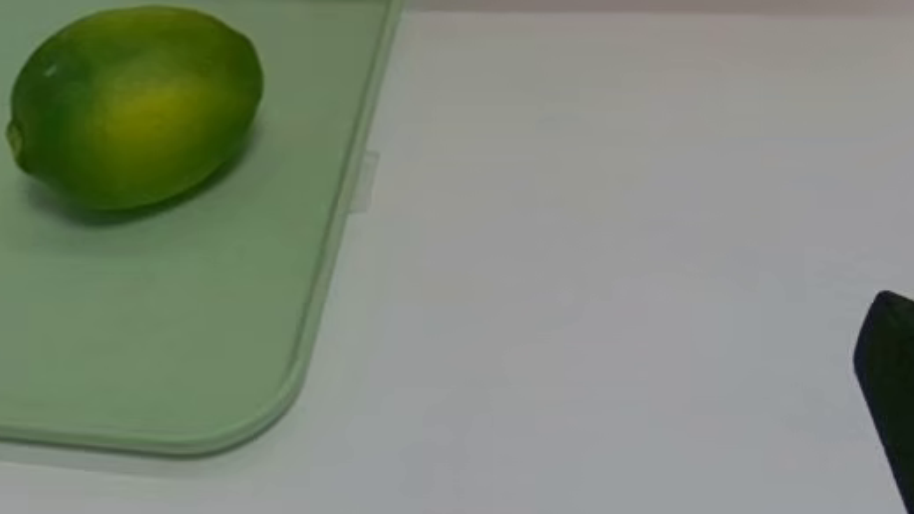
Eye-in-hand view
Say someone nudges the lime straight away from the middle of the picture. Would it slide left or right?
Left
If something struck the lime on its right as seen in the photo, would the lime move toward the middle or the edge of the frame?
The edge
